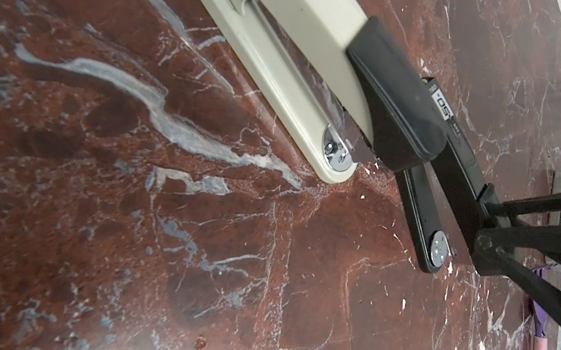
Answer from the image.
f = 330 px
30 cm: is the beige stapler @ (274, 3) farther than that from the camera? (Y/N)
N.
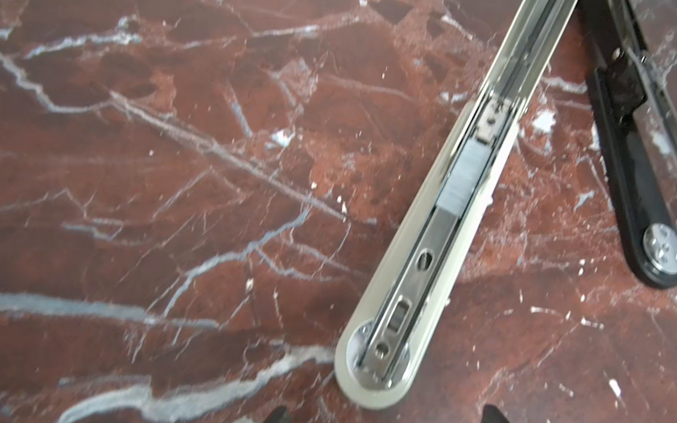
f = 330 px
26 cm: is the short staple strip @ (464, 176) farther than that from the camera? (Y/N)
N.
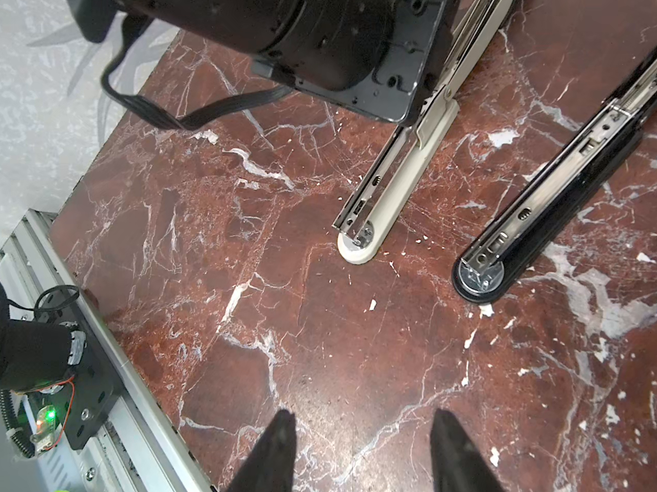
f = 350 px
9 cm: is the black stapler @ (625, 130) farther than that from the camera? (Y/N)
Y.
